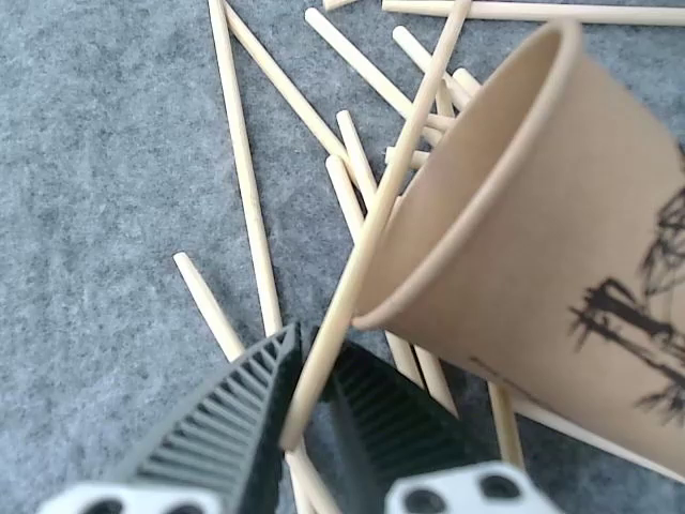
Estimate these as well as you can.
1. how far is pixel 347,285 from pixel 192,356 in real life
~7.3cm
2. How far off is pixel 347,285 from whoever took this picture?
~10.6cm
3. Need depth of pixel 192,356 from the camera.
~15.5cm
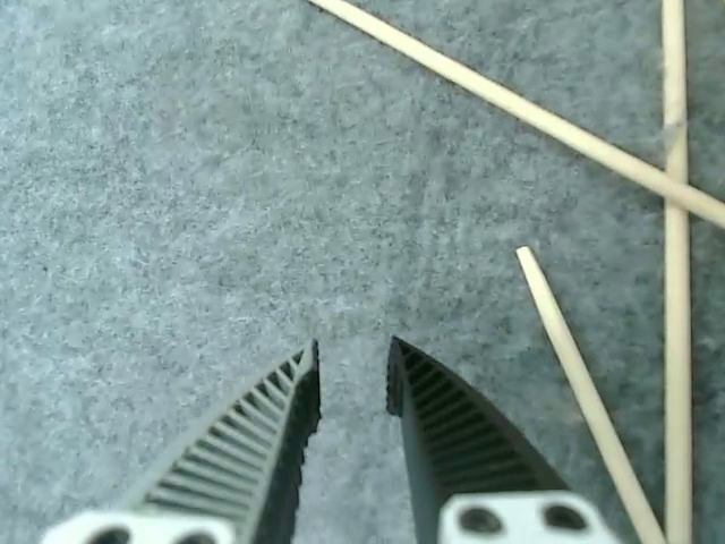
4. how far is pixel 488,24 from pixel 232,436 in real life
~15.4cm
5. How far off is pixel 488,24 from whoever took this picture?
~17.3cm
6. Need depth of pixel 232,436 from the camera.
~9.4cm
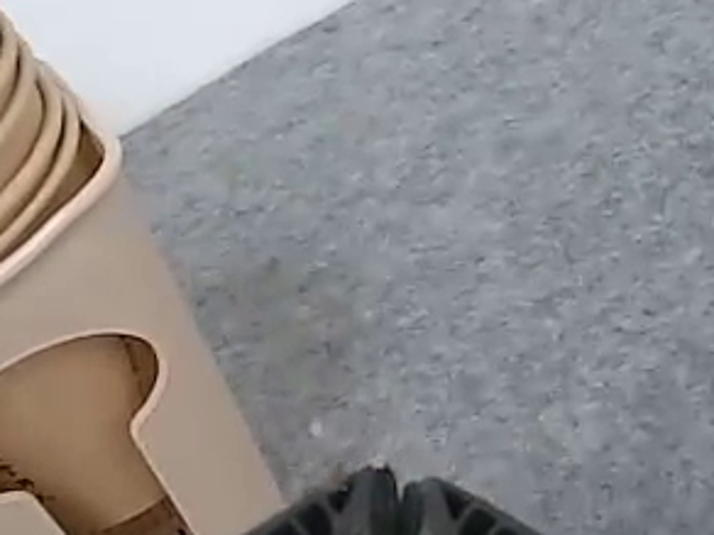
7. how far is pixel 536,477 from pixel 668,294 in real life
~8.2cm
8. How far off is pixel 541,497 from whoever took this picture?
~31.9cm
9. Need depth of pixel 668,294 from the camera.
~36.0cm
